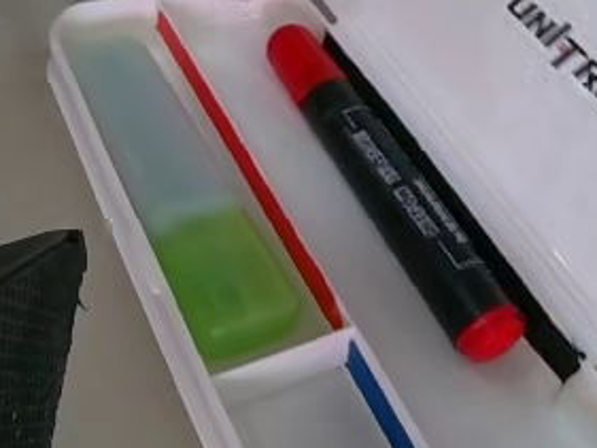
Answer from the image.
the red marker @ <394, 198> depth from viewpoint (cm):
23
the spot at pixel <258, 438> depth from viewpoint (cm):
19
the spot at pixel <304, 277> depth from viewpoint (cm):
22
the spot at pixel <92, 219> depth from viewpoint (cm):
23
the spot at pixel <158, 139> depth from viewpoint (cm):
24
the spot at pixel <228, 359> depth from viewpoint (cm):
20
